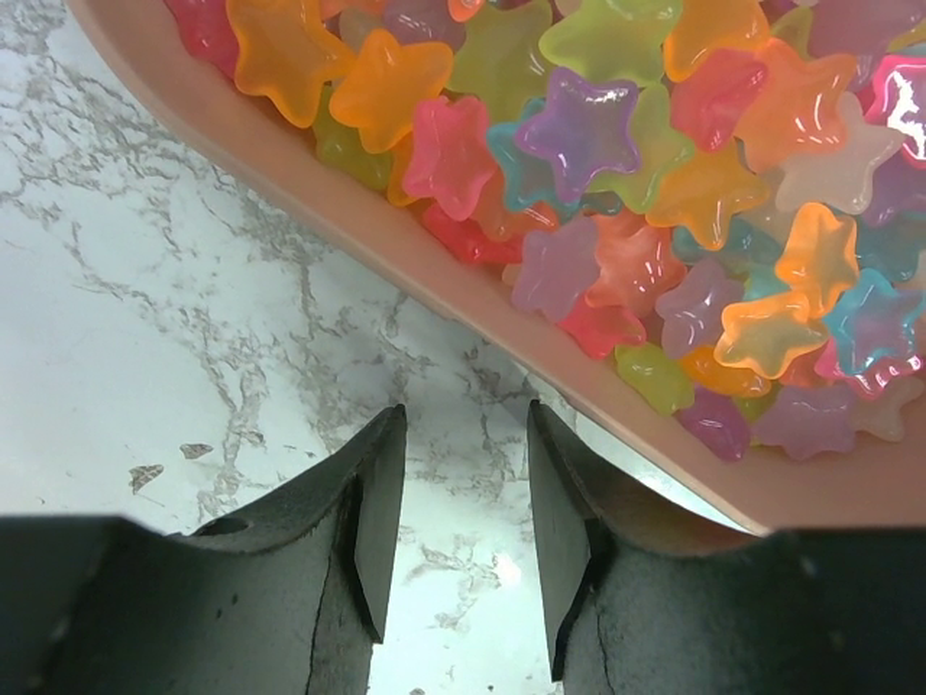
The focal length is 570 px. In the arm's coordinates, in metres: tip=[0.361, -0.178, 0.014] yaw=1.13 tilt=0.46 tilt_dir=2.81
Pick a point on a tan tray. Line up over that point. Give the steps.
Tan tray: pixel (873, 485)
Going straight down, the gripper lands at: (465, 414)
Gap right in the picture ≈ 0.093 m
Gap up in the picture ≈ -0.001 m
Picture right, in the arm's axes = (cos(yaw), sin(yaw)) = (cos(1.13), sin(1.13)) = (0.427, 0.904)
Picture up, in the arm's axes = (-sin(yaw), cos(yaw)) = (-0.904, 0.427)
Move = gap right × picture right + gap up × picture up = 0.093 × (0.427, 0.904) + (-0.001) × (-0.904, 0.427) = (0.041, 0.084) m
New position = tip + move = (0.361, -0.178) + (0.041, 0.084) = (0.402, -0.094) m
Length of the move = √(0.041² + 0.084²) = 0.093 m
Already lined up (within 0.02 m)? 0.093 ≥ 0.02, so no
